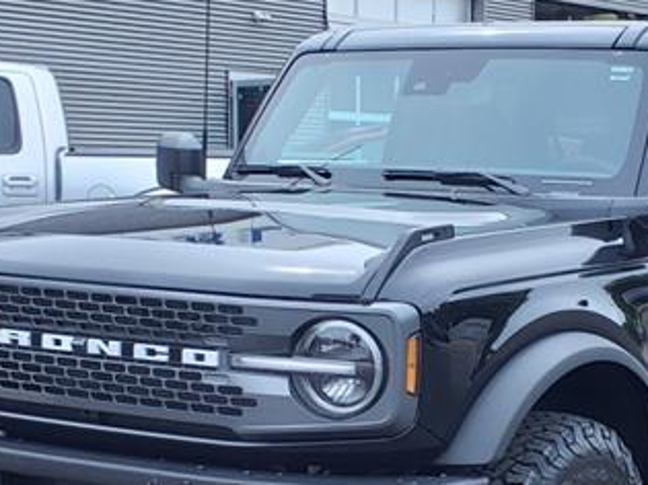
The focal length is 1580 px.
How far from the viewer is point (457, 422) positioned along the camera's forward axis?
3671mm

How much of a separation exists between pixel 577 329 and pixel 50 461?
1.37 m

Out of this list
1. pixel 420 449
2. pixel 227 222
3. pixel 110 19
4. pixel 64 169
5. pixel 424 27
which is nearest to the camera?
pixel 420 449

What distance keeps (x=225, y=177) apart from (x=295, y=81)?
0.46 metres

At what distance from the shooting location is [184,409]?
12.2 feet

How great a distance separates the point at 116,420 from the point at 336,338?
24.8 inches

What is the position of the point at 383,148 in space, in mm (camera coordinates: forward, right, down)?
(5177, 195, -305)

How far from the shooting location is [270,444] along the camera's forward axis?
142 inches

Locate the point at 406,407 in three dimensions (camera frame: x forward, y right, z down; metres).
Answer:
(3.51, 0.18, 0.37)

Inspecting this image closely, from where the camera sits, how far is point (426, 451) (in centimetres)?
362

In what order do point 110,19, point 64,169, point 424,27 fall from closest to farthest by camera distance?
1. point 424,27
2. point 64,169
3. point 110,19

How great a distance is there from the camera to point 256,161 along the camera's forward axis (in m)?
5.53

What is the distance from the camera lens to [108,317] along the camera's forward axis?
3815 millimetres

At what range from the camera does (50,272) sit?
393 centimetres

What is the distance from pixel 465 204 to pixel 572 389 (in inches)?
28.6

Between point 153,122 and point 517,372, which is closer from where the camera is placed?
point 517,372

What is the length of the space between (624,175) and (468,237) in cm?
99

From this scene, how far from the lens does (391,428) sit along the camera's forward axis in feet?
11.5

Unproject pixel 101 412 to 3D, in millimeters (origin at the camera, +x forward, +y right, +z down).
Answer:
(3853, -537, 412)

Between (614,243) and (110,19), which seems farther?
(110,19)

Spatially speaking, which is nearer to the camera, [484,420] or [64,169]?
[484,420]

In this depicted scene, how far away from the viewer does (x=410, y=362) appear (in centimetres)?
352

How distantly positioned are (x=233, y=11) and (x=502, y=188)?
16.7 metres
